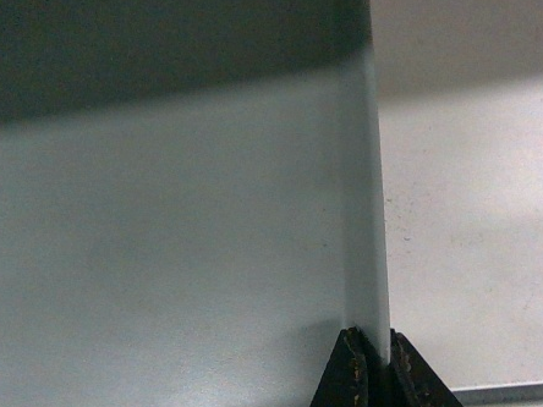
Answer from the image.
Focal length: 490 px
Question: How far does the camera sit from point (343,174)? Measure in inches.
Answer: 4.1

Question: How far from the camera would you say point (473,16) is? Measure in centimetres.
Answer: 24.3

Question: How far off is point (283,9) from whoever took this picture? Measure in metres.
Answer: 0.122

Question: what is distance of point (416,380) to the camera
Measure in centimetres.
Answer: 7.7

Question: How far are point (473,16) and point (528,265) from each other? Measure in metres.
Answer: 0.132

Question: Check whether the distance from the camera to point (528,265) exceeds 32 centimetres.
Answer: no

